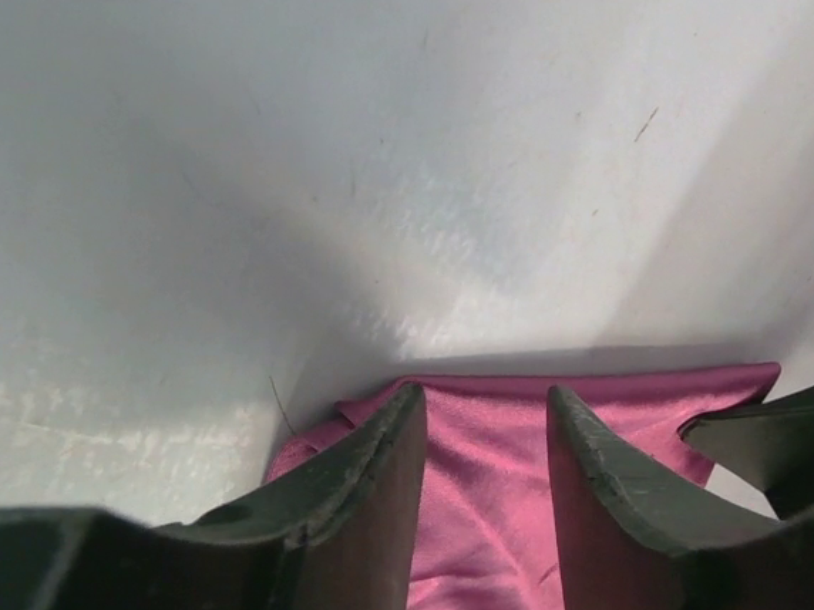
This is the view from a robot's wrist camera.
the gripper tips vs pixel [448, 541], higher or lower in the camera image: Higher.
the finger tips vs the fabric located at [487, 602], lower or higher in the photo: Higher.
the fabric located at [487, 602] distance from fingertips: 0.14 meters.
